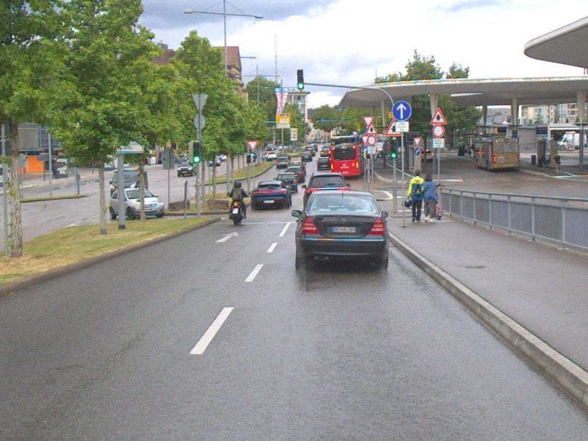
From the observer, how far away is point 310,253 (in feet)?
48.7

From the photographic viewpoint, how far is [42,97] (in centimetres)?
1488

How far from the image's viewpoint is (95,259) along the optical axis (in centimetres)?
1694

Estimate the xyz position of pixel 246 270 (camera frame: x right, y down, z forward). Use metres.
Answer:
(-0.84, 0.85, 15.85)

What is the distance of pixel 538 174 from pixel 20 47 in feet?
214

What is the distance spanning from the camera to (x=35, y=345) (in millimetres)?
8468

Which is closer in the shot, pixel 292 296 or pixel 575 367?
pixel 575 367

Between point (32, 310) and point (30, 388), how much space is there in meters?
4.33

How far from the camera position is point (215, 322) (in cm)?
974

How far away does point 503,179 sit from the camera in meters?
71.1

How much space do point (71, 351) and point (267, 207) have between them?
36.7 meters

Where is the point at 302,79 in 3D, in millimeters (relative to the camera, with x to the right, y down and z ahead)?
(358, -5765, 37611)

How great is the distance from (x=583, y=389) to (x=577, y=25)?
29858 mm

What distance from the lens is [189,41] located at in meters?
43.1

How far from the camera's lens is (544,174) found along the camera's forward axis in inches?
2921

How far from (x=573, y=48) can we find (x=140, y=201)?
20.1 meters

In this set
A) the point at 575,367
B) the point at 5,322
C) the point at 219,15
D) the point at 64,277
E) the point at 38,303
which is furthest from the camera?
the point at 219,15

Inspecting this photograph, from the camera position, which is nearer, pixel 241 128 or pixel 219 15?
pixel 241 128

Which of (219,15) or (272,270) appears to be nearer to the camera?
(272,270)

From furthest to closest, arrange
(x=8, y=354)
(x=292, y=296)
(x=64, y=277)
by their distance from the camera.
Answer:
1. (x=64, y=277)
2. (x=292, y=296)
3. (x=8, y=354)

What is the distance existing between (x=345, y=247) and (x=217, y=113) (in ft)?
103

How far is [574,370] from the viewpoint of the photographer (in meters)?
6.72

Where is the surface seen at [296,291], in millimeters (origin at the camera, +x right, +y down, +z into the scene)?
(36, 976, 12757)
